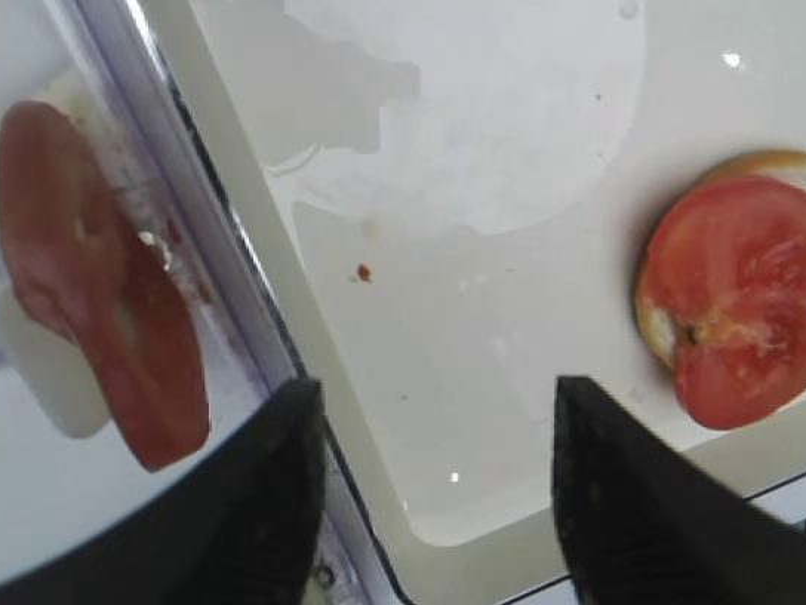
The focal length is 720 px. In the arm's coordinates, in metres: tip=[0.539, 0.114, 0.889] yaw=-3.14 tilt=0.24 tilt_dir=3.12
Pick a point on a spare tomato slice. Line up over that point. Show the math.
Spare tomato slice: at (102, 321)
Spot straight below the gripper: (351, 224)
Gap right in the picture ~ -0.060 m
Gap up in the picture ~ 0.003 m
Picture right, in the arm's axes = (cos(yaw), sin(yaw)) = (cos(-3.14), sin(-3.14)) = (-1.000, -0.002)
Picture up, in the arm's axes = (-sin(yaw), cos(yaw)) = (0.002, -1.000)
Move = gap right * picture right + gap up * picture up = -0.060 * (-1.000, -0.002) + 0.003 * (0.002, -1.000) = (0.060, -0.003) m
Goal = tip + move = (0.539, 0.114) + (0.060, -0.003) = (0.599, 0.111) m
Length of the move = sqrt(0.060**2 + (-0.003)**2) = 0.060 m
Lined up already (within 0.02 m)? 0.060 >= 0.02, so no
